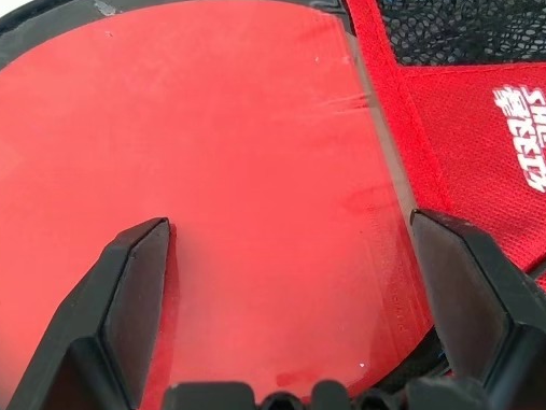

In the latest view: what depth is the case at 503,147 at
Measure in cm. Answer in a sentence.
The z-distance from the camera to the case at 503,147 is 14.1 cm.
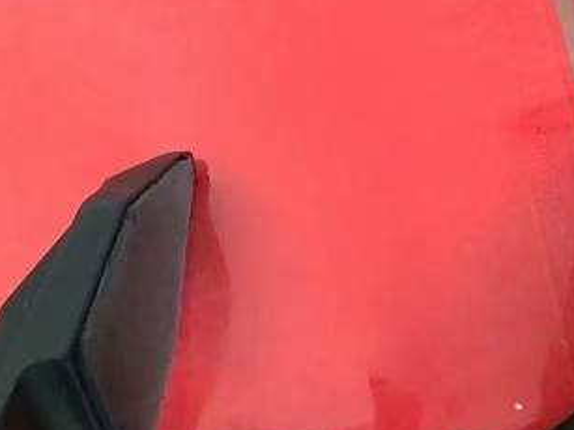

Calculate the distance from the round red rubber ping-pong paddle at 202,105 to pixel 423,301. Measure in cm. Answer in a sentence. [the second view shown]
Measured point to point, the round red rubber ping-pong paddle at 202,105 and pixel 423,301 are 5.5 cm apart.
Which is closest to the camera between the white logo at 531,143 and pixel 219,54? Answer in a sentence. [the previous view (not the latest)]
Between the white logo at 531,143 and pixel 219,54, the one that comes first in depth is the white logo at 531,143.
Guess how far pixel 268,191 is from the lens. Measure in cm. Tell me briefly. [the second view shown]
Pixel 268,191 appears at a camera distance of 13.5 cm.
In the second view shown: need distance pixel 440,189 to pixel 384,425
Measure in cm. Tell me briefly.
The distance separating pixel 440,189 and pixel 384,425 is roughly 4.2 cm.
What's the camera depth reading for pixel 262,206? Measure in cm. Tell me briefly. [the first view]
The z-distance from the camera to pixel 262,206 is 13.8 cm.
